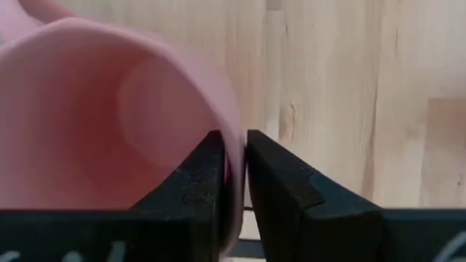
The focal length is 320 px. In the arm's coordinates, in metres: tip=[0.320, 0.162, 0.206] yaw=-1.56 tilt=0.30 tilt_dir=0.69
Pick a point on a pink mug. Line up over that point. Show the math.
Pink mug: pixel (82, 126)
Where the gripper would land: (253, 102)
Error right in the image ≈ -0.074 m
Error up in the image ≈ -0.004 m
Image right, in the arm's axes = (cos(yaw), sin(yaw)) = (cos(-1.56), sin(-1.56)) = (0.011, -1.000)
Image up, in the arm's axes = (-sin(yaw), cos(yaw)) = (1.000, 0.011)
Move = error right × image right + error up × image up = -0.074 × (0.011, -1.000) + (-0.004) × (1.000, 0.011) = (-0.005, 0.074) m
New position = tip + move = (0.320, 0.162) + (-0.005, 0.074) = (0.315, 0.236) m
Distance to move = √((-0.005)² + 0.074²) = 0.074 m
Lined up already (within 0.02 m)? 0.074 ≥ 0.02, so no
